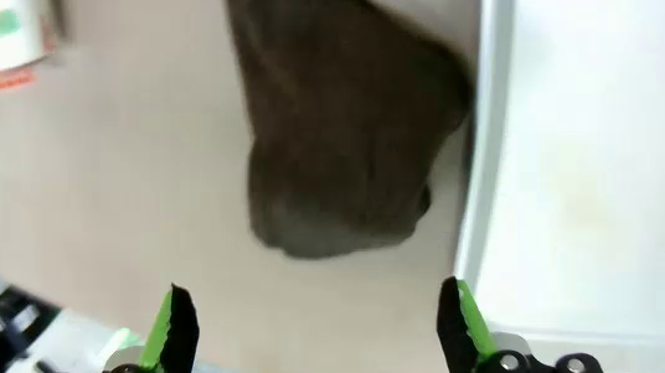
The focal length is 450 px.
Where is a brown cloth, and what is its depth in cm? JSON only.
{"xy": [355, 99], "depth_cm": 21.1}
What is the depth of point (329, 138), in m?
0.220
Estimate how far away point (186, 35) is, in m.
0.259
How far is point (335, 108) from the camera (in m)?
0.215
